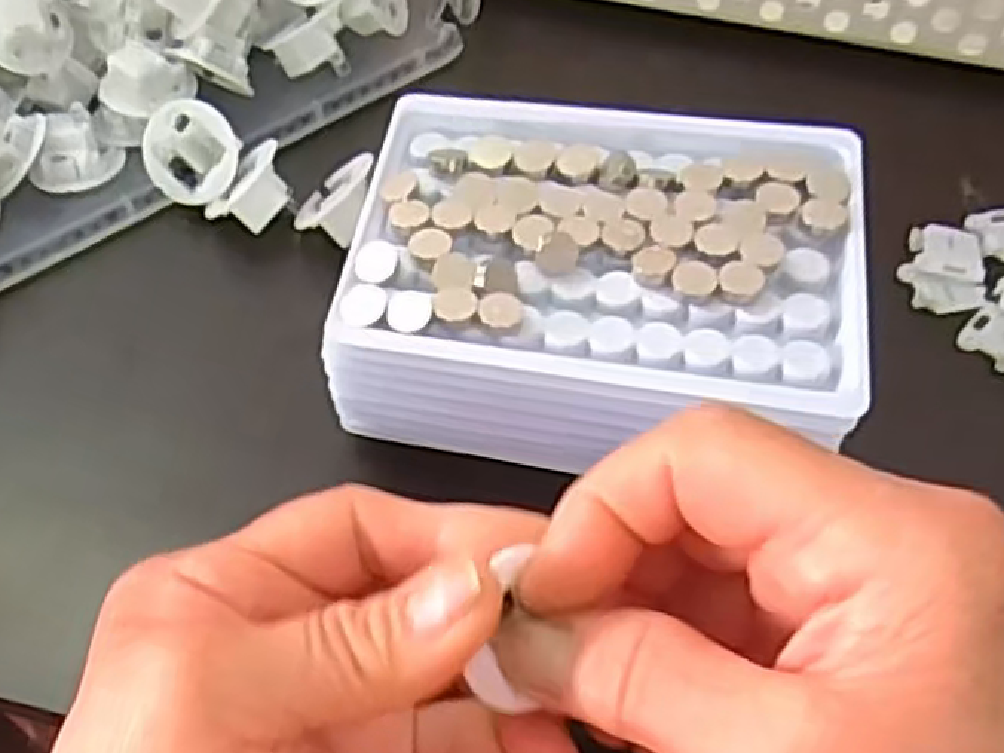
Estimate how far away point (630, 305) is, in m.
0.273
